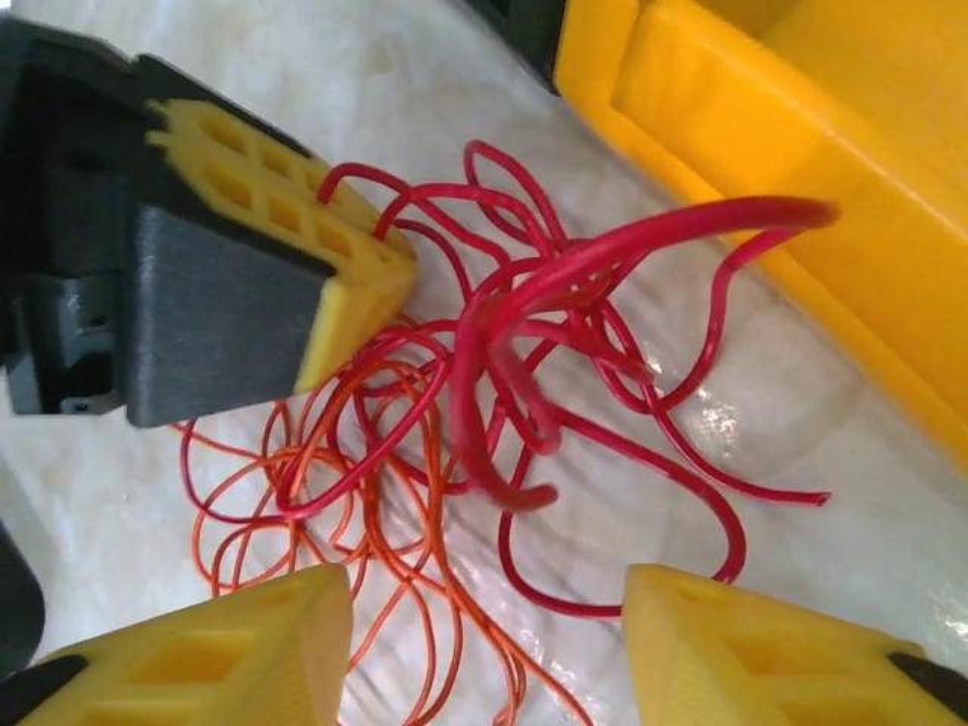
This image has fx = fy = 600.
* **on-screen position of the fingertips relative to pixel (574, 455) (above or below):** below
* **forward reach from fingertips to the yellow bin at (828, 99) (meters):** 0.020
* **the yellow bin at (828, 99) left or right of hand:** right
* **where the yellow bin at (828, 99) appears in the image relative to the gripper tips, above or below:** above
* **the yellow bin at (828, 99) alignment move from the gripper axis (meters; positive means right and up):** [0.046, 0.071]
